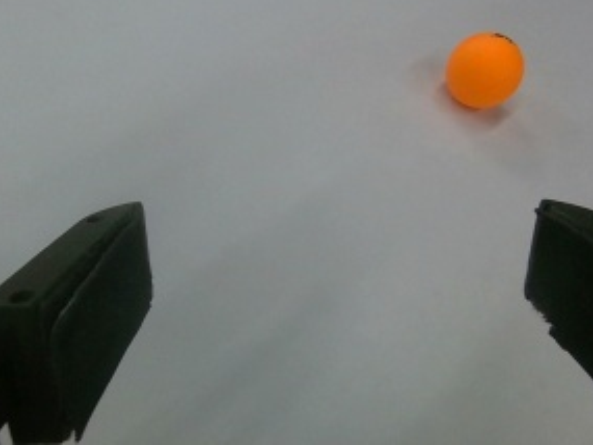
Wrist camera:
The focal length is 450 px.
> Set the gripper width for the orange ball seen at x=485, y=65: how wide is it?
(A) 38 millimetres
(B) 93 millimetres
(C) 24 millimetres
(D) 60 millimetres
A
> What's the depth of the orange ball seen at x=485, y=65 in this frame?
(A) 231 millimetres
(B) 141 millimetres
A
